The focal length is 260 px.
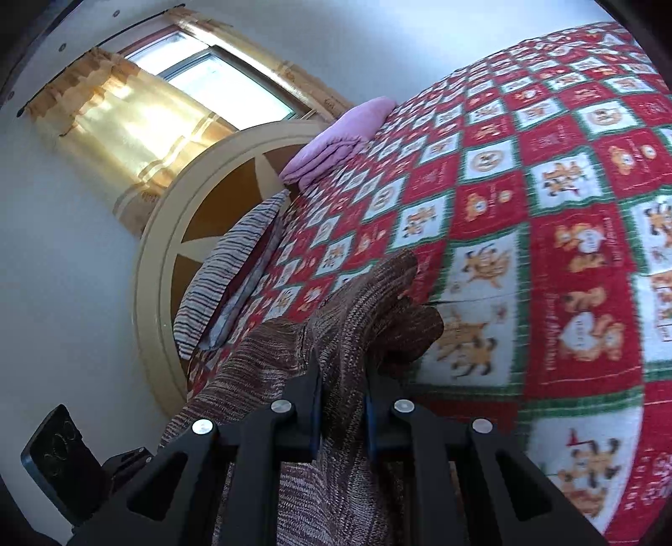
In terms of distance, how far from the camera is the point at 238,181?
1111 mm

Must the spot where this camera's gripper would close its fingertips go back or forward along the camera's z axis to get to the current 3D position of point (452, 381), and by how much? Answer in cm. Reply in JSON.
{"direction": "forward", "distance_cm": 3.4}

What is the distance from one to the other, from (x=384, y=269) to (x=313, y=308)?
267 millimetres

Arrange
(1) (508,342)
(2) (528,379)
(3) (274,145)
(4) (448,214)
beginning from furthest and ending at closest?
1. (3) (274,145)
2. (4) (448,214)
3. (1) (508,342)
4. (2) (528,379)

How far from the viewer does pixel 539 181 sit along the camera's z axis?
0.187 m

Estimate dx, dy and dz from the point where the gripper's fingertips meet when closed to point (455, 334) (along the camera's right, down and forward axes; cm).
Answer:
(9.0, 0.0, 5.6)

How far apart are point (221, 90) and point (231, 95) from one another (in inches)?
3.25

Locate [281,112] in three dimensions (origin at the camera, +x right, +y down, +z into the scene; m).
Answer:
(-0.402, -1.217, 1.447)

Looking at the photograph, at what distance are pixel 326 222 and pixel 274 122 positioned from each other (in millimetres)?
1080

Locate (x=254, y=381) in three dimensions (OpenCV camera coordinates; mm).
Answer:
(-59, 65, 165)

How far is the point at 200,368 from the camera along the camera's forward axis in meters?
0.733

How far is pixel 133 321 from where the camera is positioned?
2.638 ft

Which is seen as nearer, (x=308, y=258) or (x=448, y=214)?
(x=448, y=214)

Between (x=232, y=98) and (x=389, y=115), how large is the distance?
1042 mm

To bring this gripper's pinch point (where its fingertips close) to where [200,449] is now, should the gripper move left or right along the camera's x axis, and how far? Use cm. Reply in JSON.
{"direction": "left", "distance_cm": 4.3}

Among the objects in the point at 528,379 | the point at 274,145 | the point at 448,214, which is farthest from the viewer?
the point at 274,145

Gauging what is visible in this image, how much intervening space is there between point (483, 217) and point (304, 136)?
1428 millimetres

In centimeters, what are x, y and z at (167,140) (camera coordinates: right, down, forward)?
(-86.5, -74.1, 92.0)

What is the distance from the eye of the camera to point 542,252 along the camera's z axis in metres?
0.158

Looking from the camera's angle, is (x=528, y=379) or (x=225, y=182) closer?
(x=528, y=379)

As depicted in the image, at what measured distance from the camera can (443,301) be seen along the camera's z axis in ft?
0.701

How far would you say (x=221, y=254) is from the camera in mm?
733

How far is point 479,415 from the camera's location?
0.133 metres

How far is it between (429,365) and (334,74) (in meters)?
2.025

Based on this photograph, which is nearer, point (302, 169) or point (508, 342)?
point (508, 342)

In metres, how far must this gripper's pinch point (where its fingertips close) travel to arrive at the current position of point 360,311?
0.028

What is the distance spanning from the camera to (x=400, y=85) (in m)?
1.316
